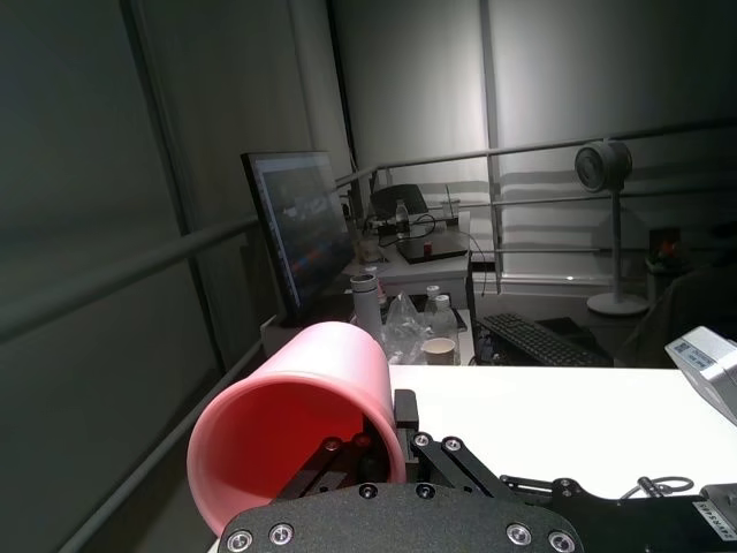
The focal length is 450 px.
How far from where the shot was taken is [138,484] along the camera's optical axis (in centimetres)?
76.9

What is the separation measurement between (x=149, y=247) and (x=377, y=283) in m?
0.575

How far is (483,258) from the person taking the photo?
3110 millimetres

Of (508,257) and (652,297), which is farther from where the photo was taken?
(508,257)

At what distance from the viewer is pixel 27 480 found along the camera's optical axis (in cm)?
76.6

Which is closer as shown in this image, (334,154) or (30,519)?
(30,519)

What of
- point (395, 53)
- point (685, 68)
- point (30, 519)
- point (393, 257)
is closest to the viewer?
point (30, 519)

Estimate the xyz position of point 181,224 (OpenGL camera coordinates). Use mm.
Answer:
(-509, 143, -1247)

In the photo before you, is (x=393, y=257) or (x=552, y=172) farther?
(x=552, y=172)

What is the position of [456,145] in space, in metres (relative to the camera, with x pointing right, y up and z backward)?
(0.597, 0.846, -2.931)

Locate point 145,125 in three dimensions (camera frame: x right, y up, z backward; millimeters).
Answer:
(-555, 382, -1135)

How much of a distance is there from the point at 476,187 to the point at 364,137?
84.0cm

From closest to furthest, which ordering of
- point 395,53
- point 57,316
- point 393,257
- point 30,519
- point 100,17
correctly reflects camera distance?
point 57,316 < point 30,519 < point 100,17 < point 393,257 < point 395,53

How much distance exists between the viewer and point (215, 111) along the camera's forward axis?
4.811 feet

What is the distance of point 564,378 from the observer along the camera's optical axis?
0.663 meters

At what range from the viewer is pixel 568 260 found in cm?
292.2

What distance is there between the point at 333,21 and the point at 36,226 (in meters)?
2.670

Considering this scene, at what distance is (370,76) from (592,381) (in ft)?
9.076

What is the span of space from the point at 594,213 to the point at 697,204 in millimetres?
531

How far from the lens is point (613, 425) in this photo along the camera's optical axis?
0.545m

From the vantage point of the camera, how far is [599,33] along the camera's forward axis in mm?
2457

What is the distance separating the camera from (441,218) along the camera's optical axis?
2.169 meters

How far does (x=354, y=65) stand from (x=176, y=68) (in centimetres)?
194.9
